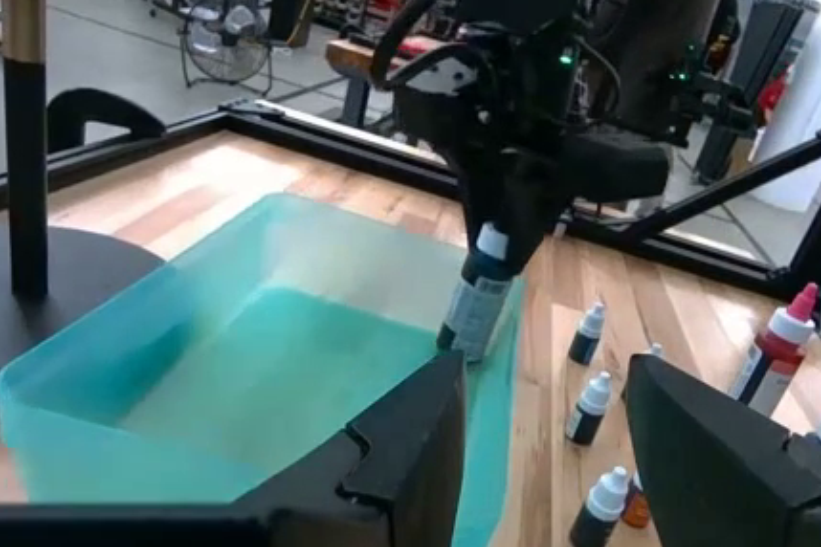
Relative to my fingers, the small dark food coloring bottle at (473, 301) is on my left.
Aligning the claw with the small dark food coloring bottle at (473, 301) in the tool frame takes 3.0 cm left and 9.9 cm down.
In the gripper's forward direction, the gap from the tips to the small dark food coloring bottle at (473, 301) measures 28.4 cm.
